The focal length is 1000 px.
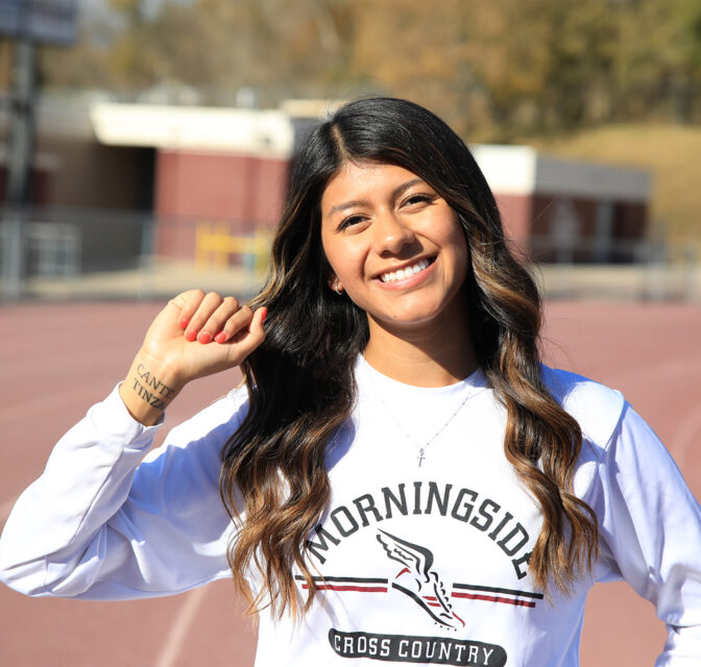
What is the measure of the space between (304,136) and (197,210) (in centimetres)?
2989

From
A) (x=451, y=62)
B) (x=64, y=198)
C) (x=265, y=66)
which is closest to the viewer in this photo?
(x=64, y=198)

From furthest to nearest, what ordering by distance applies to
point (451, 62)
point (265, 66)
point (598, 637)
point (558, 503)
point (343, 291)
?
point (265, 66), point (451, 62), point (598, 637), point (343, 291), point (558, 503)

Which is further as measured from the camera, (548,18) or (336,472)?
(548,18)

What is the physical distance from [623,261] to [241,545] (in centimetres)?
3479

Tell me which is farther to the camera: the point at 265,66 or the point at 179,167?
the point at 265,66

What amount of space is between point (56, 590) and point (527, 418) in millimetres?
968

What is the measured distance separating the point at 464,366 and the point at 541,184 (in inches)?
1242

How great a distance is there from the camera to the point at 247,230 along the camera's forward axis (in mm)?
28844

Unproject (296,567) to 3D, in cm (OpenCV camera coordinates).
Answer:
(-10, 46, 195)

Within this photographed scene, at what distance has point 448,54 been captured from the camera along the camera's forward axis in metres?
60.7

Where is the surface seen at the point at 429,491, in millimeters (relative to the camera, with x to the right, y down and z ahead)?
(152, 305, 1937)

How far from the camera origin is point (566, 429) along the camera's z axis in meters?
1.97

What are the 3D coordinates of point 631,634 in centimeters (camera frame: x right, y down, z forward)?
(138, 148, 493)

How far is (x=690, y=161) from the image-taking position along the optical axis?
5859cm

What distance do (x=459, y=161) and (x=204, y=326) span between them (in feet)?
2.03

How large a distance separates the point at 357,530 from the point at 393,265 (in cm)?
53

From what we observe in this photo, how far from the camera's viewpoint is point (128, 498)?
192 centimetres

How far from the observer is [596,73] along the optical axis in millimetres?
70312

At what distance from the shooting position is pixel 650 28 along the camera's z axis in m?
68.4

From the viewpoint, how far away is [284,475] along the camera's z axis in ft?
6.57

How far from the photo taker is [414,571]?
1.88 meters

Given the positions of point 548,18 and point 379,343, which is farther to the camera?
point 548,18
